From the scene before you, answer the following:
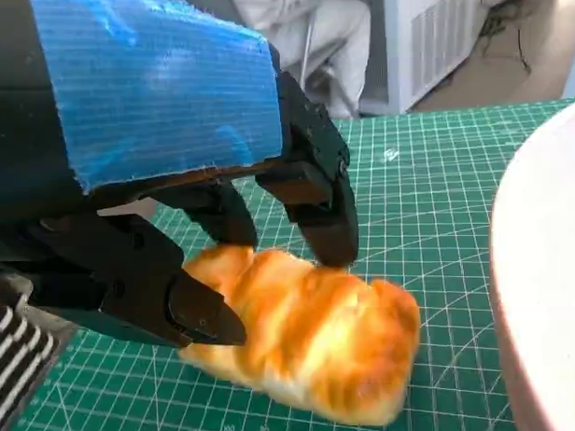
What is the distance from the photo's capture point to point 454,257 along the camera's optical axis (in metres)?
0.199

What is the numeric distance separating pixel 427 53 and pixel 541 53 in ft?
2.200

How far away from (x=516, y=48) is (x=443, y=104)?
616mm

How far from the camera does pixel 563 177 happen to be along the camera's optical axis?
113 millimetres

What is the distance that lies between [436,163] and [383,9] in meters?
1.180

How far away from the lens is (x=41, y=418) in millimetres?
176

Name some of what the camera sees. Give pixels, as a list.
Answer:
- long golden bread (306, 334)

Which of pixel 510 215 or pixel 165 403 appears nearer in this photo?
pixel 510 215

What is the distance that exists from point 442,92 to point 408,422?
5.733 feet

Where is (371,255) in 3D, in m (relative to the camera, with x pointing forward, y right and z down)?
(0.212, 0.048, 0.023)

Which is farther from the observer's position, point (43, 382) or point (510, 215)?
point (43, 382)

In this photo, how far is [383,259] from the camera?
20.8 cm

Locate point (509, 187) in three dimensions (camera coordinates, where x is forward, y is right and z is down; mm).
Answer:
(90, 55, -7)

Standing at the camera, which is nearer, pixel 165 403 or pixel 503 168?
pixel 165 403

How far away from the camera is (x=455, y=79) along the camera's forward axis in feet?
5.580

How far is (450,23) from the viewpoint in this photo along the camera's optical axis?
1531mm

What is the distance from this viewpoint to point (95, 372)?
0.190m

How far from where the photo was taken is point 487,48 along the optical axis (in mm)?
1858
